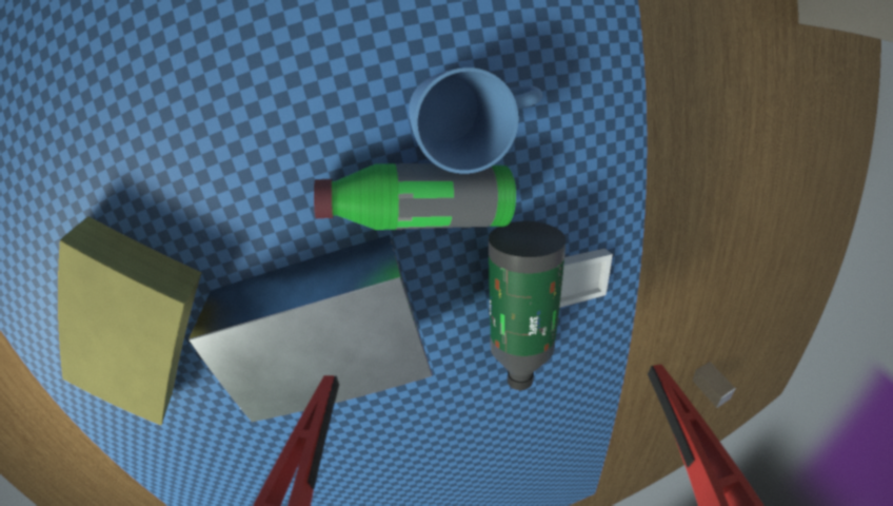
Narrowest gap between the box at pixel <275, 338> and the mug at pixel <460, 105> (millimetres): 82 mm
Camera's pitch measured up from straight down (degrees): 31 degrees
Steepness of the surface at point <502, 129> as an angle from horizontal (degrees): 86 degrees
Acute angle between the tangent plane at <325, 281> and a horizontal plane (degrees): 90 degrees
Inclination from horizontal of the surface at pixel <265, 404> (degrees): 0 degrees
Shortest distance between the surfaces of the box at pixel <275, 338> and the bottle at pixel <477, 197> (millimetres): 19 mm
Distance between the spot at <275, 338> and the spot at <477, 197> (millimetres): 187 mm
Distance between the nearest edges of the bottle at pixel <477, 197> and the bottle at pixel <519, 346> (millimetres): 14 mm
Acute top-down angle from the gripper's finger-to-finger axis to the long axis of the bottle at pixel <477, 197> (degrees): 5 degrees
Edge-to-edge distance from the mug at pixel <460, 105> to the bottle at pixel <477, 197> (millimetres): 8 mm
